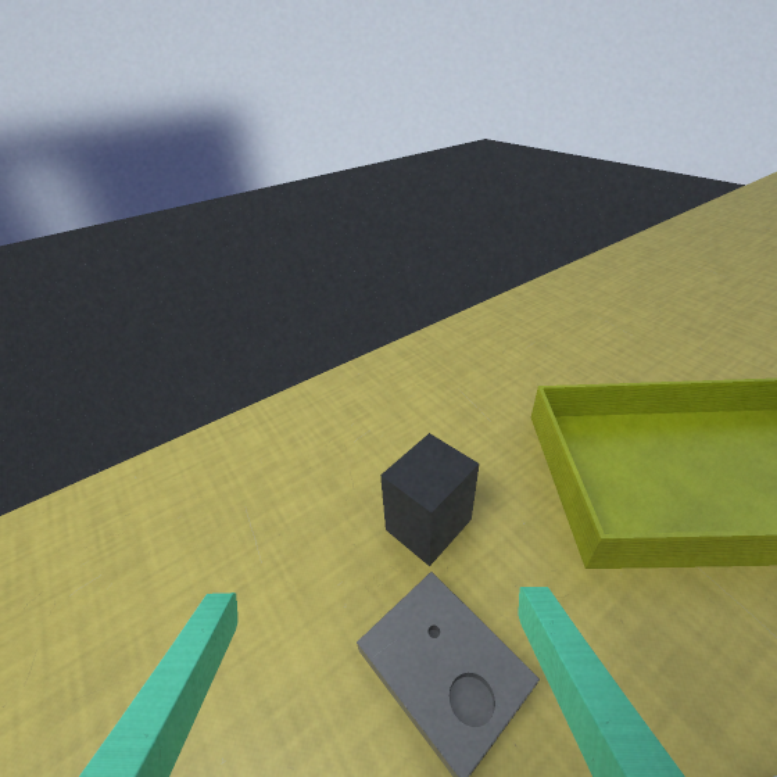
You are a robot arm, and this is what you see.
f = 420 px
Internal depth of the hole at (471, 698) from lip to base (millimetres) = 7
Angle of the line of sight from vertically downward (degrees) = 50
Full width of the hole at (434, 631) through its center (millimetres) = 7
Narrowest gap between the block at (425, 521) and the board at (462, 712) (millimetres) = 9
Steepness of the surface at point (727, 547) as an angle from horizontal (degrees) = 90
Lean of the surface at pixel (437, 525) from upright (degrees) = 0
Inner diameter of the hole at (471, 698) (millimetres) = 22
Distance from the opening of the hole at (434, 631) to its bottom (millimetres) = 6
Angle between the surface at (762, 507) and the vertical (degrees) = 90
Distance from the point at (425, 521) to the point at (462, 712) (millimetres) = 91
